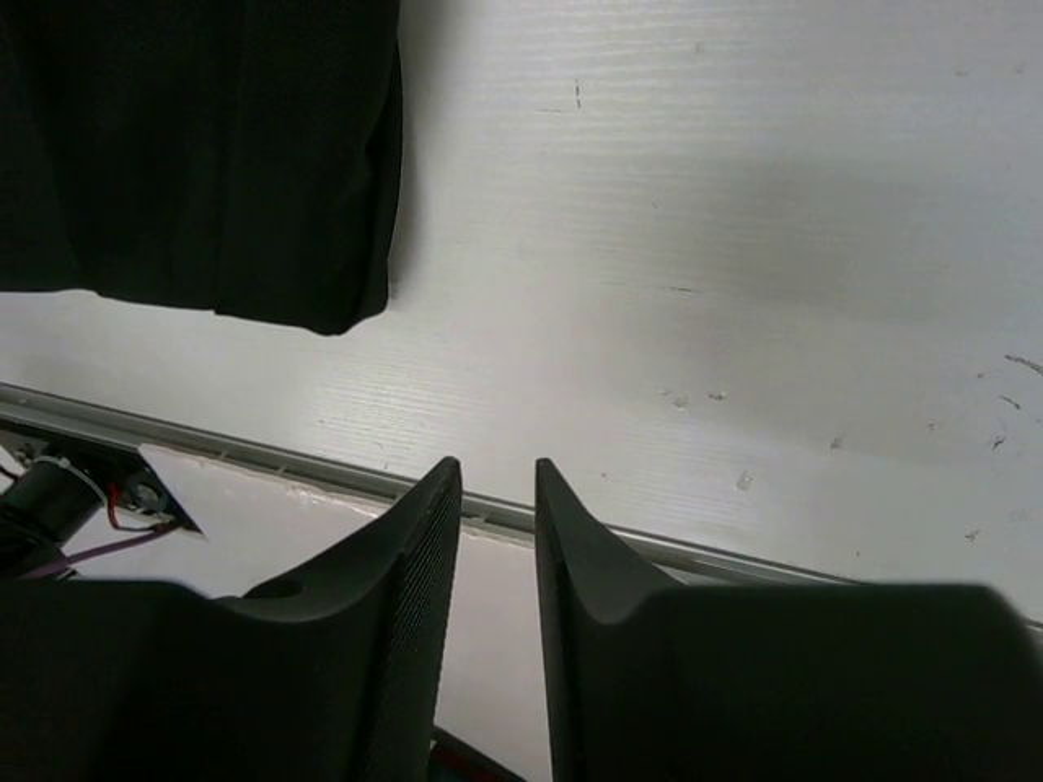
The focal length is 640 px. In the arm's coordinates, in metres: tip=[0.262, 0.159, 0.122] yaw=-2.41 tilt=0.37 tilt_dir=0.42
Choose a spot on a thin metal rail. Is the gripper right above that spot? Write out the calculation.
Thin metal rail: at (734, 564)
Spot straight below the gripper: (617, 238)
Offset right in the picture ≈ 0.081 m
Offset up in the picture ≈ -0.179 m
Picture right, in the arm's axes = (cos(yaw), sin(yaw)) = (cos(-2.41), sin(-2.41)) = (-0.744, -0.668)
Picture up, in the arm's axes = (-sin(yaw), cos(yaw)) = (0.668, -0.744)
Move = offset right × picture right + offset up × picture up = 0.081 × (-0.744, -0.668) + (-0.179) × (0.668, -0.744) = (-0.180, 0.079) m
Target = tip + move = (0.262, 0.159) + (-0.180, 0.079) = (0.082, 0.238) m
Distance to move = √((-0.180)² + 0.079²) = 0.197 m
Lined up (within 0.02 m)? 0.197 ≥ 0.02, so no
